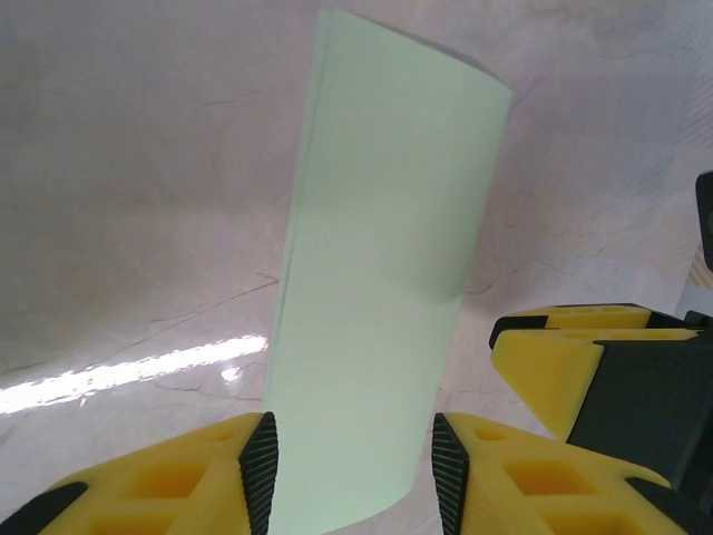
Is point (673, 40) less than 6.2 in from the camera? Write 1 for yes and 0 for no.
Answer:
0
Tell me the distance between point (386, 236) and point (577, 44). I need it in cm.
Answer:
14.5 cm
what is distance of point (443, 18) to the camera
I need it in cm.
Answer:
14.9 cm
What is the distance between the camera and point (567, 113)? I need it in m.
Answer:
0.222 m
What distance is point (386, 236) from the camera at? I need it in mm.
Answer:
162 mm
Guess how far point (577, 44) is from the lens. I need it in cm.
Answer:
21.0 cm
